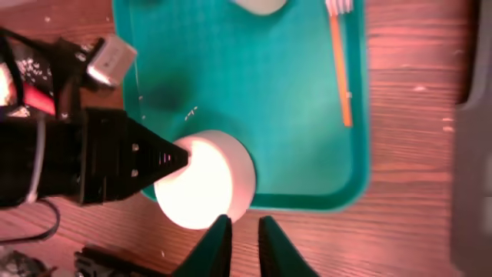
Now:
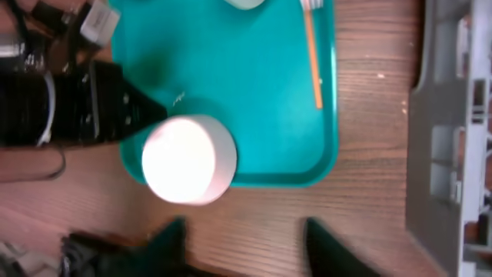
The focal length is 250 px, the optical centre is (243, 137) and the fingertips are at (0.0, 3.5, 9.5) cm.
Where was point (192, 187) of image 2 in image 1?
[207, 214]
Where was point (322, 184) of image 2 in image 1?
[351, 208]
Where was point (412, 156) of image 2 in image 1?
[459, 180]
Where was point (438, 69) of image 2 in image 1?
out of view
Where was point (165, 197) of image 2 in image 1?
[179, 224]
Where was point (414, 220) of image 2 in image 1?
[462, 253]
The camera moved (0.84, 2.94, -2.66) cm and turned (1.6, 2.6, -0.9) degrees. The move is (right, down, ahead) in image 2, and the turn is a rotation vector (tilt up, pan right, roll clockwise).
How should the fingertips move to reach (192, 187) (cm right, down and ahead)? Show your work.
Match in image 1: (207, 214)
Lens distortion: small
Corrected for the turn = (207, 214) rotated by (-1.6, -2.6, 0.9) degrees = (194, 222)
Parallax in y = 222 - 187 = 35 px
Pixels from centre = 222 - 137 = 85 px
Depth = (focal length * move down - pixels from centre * move ahead) / parallax = (250 * 2.94 - 85 * (-2.66)) / 35 = (735 - (-226.1)) / 35 = 961.1 / 35 = 27.5 cm
Right of the camera = (x - centre x) * depth / focal length = (192 - 243) * 27.5 / 250 = -5.6 cm
Down from the camera = (y - centre y) * depth / focal length = (187 - 137) * 27.5 / 250 = 5.5 cm
From the fingertips = (right, down, depth) - fingertips = (-5.6, 5.5, 27.5) - (0.0, 3.5, 9.5) = (-5.6, 2.0, 18.0) cm
Between the fingers? no
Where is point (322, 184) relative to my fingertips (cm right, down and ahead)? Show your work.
Match in image 1: (351, 208)
Lens distortion: small
Corrected for the turn = (351, 208) rotated by (-1.6, -2.6, 0.9) degrees = (337, 216)
Parallax in y = 216 - 184 = 32 px
Pixels from centre = 216 - 137 = 79 px
Depth = (focal length * move down - pixels from centre * move ahead) / parallax = (250 * 2.94 - 79 * (-2.66)) / 32 = (735 - (-210.14)) / 32 = 945.14 / 32 = 29.5 cm
Right of the camera = (x - centre x) * depth / focal length = (322 - 243) * 29.5 / 250 = 9.3 cm
Down from the camera = (y - centre y) * depth / focal length = (184 - 137) * 29.5 / 250 = 5.5 cm
From the fingertips = (right, down, depth) - fingertips = (9.3, 5.5, 29.5) - (0.0, 3.5, 9.5) = (9.3, 2.0, 20.0) cm
Between the fingers? no
